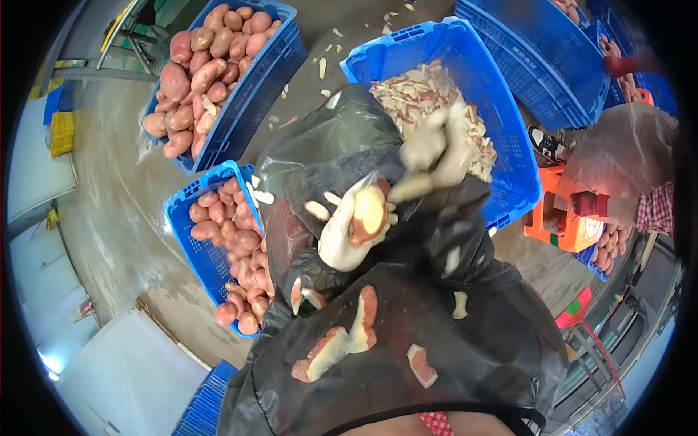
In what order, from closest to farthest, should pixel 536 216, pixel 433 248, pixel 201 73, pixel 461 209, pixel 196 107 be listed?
pixel 461 209 → pixel 433 248 → pixel 201 73 → pixel 196 107 → pixel 536 216

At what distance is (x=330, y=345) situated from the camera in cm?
20.9

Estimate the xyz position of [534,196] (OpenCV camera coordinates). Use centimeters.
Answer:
(56.2, -5.2, 50.4)

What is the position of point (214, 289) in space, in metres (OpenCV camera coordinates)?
(-0.501, 0.277, 0.675)

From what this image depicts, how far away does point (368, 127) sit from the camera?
12.99 inches

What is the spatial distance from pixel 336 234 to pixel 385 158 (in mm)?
138

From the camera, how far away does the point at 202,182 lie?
53.0cm

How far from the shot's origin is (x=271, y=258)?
41.9cm

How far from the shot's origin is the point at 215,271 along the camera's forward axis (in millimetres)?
726

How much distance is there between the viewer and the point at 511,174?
1.981ft

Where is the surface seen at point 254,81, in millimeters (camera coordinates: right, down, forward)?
(-280, -386, 521)

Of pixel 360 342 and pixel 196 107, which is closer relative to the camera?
pixel 360 342

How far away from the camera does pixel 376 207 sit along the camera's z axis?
28.8cm

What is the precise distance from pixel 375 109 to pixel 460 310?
0.32 m

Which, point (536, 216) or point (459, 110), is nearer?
point (459, 110)

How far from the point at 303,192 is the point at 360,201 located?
0.486 ft

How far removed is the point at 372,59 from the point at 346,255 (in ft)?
1.64

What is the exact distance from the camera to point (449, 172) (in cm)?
25.1

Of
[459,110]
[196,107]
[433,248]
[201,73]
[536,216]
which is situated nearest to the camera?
[459,110]

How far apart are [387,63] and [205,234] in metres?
0.80

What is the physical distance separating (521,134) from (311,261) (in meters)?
0.62

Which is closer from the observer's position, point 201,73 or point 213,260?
point 201,73

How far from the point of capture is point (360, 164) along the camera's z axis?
0.34 m
